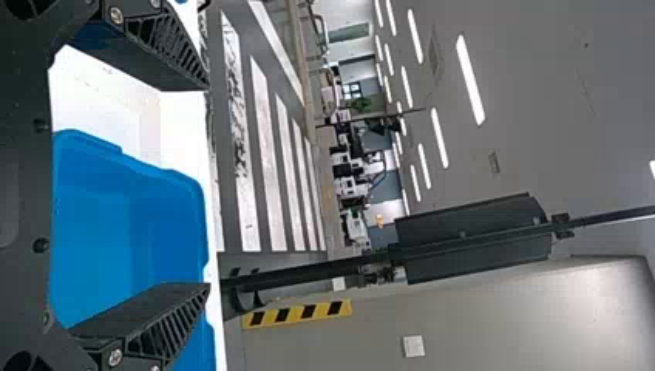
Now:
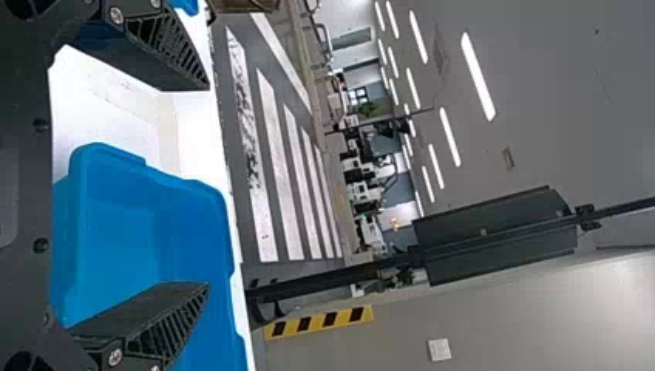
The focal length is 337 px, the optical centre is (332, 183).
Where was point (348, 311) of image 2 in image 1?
[326, 304]
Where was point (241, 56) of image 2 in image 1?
[235, 43]
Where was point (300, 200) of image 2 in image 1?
[287, 191]
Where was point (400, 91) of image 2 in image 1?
[394, 89]
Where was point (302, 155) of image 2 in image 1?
[291, 146]
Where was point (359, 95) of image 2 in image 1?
[352, 89]
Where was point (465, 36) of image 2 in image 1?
[461, 39]
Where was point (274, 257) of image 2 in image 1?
[256, 247]
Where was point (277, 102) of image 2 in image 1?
[269, 92]
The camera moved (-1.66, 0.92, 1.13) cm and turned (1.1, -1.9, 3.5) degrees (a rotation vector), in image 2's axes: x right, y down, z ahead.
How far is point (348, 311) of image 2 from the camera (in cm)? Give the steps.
In image 1: (326, 304)
Lens distortion: small
Without the rotation = (326, 304) rotated by (-1.1, 1.9, -3.5) degrees = (345, 311)
Parallax in x = 345 − 348 = -3 px, too small to triangulate
Estimated depth ≈ 231.8 cm
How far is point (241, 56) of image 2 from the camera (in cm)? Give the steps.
In image 1: (235, 43)
Lens distortion: small
Without the rotation = (235, 43) rotated by (-1.1, 1.9, -3.5) degrees = (240, 57)
Parallax in x = 240 − 241 = -1 px, too small to triangulate
Estimated depth ≈ 347.2 cm
